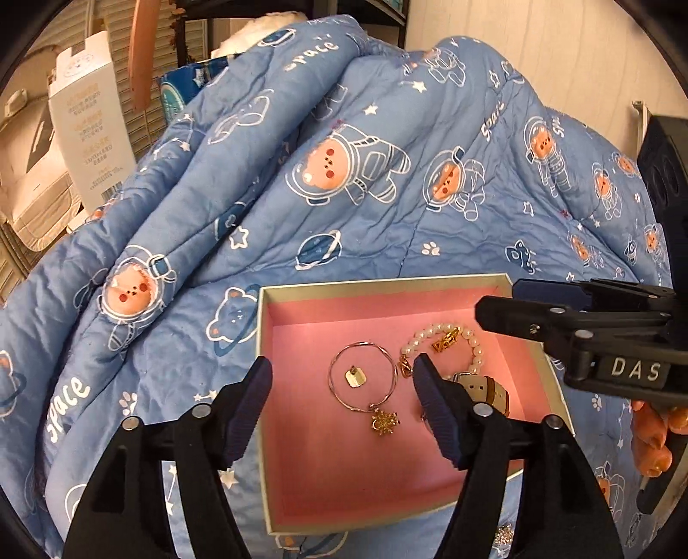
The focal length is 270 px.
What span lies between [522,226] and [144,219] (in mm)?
450

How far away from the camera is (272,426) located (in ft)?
0.473

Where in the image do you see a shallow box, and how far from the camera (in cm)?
[387, 282], 18.1 cm

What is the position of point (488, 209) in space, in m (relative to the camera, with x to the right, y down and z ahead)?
(0.190, -0.105, 0.297)

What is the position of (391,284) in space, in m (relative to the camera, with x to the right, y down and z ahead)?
(0.034, -0.003, 0.184)

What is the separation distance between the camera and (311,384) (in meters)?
0.178

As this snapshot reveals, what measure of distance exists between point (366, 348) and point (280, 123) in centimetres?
20.6

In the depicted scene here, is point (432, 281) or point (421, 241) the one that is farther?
point (421, 241)

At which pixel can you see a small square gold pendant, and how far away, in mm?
[356, 378], 182 mm

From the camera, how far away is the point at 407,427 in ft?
0.532

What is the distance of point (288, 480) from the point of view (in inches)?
5.28

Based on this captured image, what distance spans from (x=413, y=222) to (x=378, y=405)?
19.4cm

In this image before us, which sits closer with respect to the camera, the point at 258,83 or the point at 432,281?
the point at 432,281

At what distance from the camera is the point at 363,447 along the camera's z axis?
0.153 m

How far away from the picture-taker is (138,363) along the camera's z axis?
159 millimetres

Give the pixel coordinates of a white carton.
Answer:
(90,120)

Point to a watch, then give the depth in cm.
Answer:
[486, 389], 12.3 cm

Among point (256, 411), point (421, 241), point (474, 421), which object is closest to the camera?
point (474, 421)

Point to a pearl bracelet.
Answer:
(475, 348)

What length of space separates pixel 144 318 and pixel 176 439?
0.155m

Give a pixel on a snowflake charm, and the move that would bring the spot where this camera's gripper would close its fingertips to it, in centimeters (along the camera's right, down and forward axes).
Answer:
(383, 421), offset (2.7, 5.4, 3.0)

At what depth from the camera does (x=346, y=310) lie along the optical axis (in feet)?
0.660

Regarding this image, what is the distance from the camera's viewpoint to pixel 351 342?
0.201 m
